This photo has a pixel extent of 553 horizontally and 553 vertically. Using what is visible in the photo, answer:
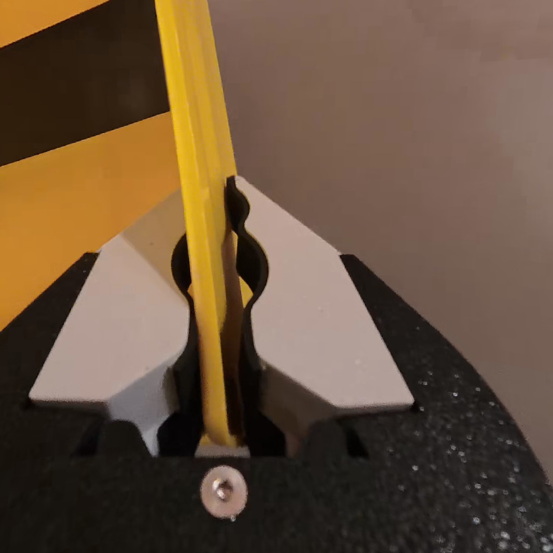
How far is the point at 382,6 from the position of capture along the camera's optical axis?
0.925 feet

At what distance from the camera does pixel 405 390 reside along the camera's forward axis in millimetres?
73

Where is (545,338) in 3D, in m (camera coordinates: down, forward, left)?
(0.026, 0.220, -0.126)

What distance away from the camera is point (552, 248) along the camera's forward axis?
228 mm

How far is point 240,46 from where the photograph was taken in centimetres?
29.7

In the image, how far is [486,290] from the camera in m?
0.229

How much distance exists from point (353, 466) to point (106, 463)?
33 millimetres

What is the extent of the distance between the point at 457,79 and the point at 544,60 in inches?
1.87

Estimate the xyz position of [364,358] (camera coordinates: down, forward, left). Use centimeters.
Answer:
(1.4, 7.7, -1.5)

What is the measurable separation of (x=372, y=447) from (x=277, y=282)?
36 mm

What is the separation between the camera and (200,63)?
123 mm

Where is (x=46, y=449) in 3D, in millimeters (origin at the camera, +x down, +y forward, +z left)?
(25, 57, 34)

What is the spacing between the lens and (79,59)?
14.5cm

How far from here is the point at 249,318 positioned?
0.080 metres

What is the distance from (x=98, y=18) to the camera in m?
0.128
